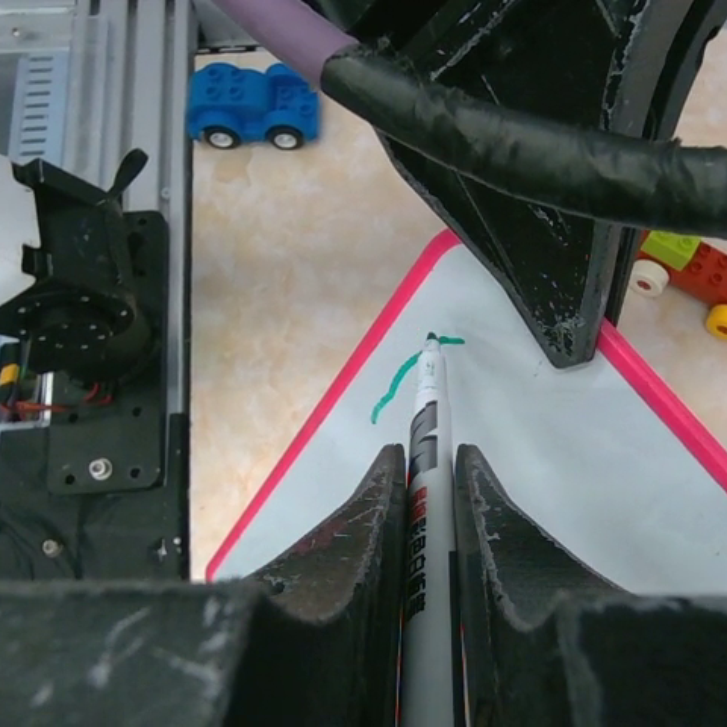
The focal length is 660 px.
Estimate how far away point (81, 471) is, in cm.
40.9
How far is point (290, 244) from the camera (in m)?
0.478
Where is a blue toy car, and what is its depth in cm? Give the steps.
Location: (250, 106)
Edge pixels: (188, 106), (318, 106)
Span in the image = 318 - 188 = 130 px
Actual span ≈ 9.2 cm
Distance = focal length * actual span / span in the image = 660 * 9.2 / 130 = 46.7 cm
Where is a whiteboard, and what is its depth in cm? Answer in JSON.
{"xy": [615, 470], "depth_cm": 17.7}
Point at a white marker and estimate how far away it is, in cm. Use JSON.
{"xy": [432, 632], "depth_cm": 9.9}
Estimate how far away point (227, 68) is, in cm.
47.7
